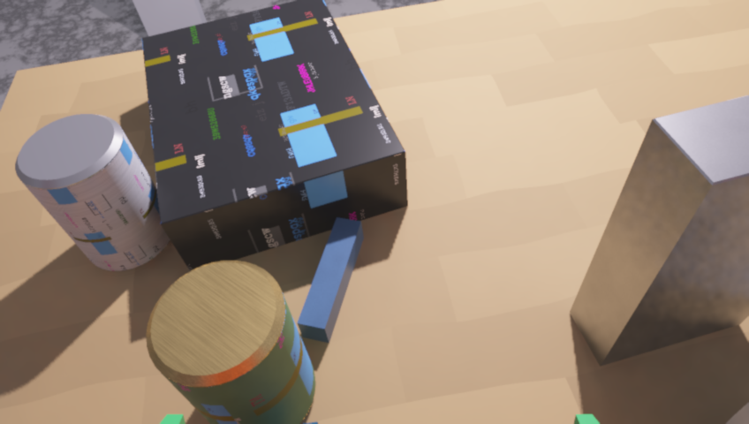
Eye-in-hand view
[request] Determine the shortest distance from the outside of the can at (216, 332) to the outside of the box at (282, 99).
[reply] 0.079 m
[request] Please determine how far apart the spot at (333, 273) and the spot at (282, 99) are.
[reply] 0.162 m
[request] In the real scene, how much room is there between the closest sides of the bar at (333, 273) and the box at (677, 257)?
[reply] 0.164 m
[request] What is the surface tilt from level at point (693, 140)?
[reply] 0°
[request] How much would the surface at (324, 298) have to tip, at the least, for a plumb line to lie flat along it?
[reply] 90°
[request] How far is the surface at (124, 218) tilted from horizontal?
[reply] 90°
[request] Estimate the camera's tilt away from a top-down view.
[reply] 39°
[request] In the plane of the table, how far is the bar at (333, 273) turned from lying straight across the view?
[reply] 76°
